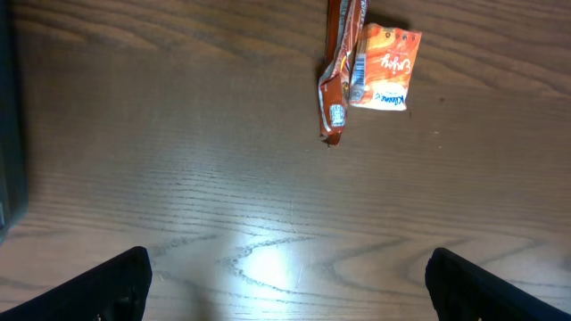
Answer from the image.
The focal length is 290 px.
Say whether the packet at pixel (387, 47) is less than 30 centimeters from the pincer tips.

yes

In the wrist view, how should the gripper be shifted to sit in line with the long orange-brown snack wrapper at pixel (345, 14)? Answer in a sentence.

4.9 centimeters right and 7.6 centimeters up should do it.

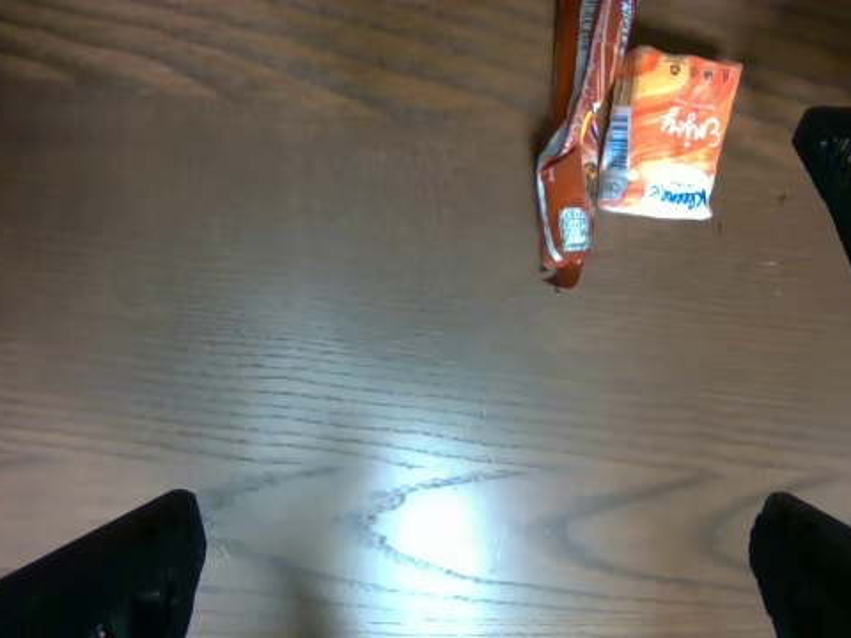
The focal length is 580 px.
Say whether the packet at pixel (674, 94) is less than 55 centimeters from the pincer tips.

yes

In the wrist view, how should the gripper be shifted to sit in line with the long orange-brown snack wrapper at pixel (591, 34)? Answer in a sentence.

4.9 centimeters right and 7.4 centimeters up should do it.

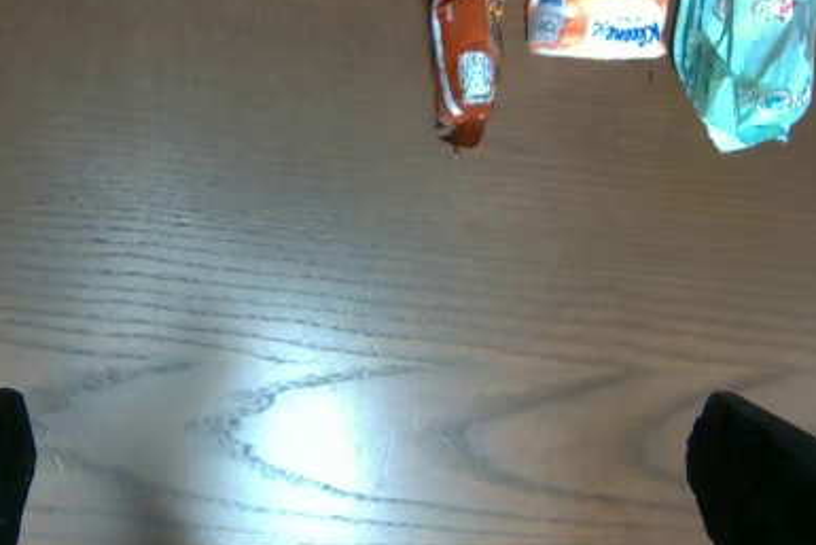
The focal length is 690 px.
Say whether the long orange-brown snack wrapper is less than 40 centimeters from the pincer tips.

yes

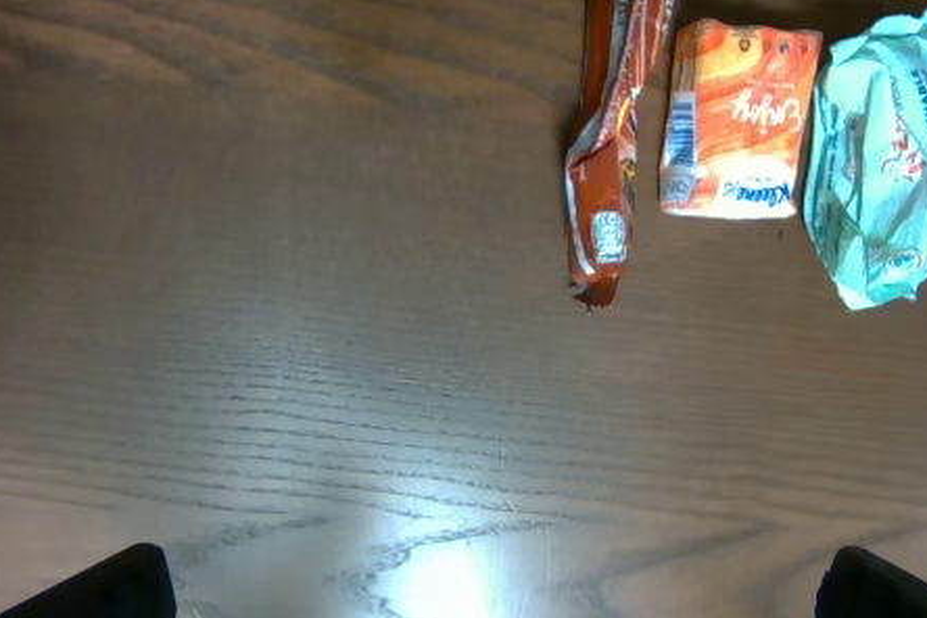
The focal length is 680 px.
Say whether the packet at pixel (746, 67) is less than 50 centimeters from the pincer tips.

yes

